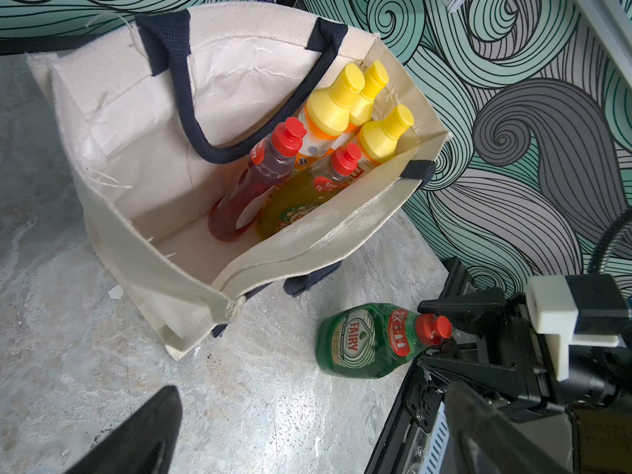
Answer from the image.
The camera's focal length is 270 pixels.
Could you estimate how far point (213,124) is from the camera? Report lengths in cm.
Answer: 27.1 centimetres
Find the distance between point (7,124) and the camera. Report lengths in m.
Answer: 0.307 metres
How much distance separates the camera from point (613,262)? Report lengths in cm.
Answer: 53.6 centimetres
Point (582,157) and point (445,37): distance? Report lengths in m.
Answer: 0.326 metres
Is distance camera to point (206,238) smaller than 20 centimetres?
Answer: no
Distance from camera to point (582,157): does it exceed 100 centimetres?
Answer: no
